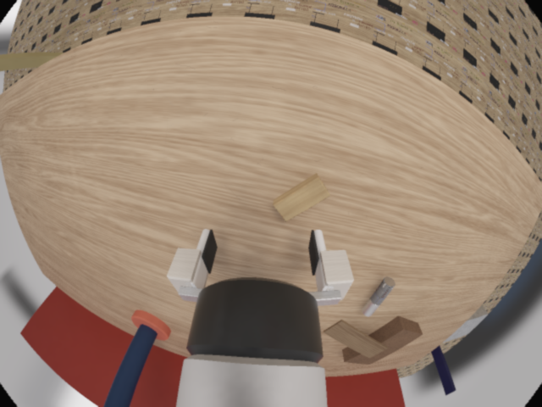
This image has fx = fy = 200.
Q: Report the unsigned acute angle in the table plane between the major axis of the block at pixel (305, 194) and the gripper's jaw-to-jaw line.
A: ~35 deg
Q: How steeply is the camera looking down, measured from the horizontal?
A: ~64 deg
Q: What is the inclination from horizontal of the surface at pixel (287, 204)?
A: ~0 deg
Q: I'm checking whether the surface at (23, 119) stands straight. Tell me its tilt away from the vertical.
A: ~90 deg
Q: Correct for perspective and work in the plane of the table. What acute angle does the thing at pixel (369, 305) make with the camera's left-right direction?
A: ~80 deg
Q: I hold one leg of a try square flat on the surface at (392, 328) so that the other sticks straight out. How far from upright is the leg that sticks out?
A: ~90 deg
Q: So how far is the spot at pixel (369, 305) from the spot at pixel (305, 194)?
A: ~18.9 cm
